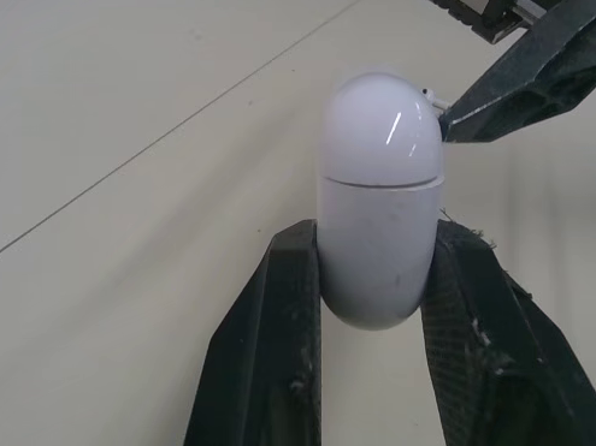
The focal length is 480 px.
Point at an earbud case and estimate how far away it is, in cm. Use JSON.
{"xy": [378, 244], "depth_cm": 7.4}
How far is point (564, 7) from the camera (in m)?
0.10
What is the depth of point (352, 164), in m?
0.07
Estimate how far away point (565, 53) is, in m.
0.09
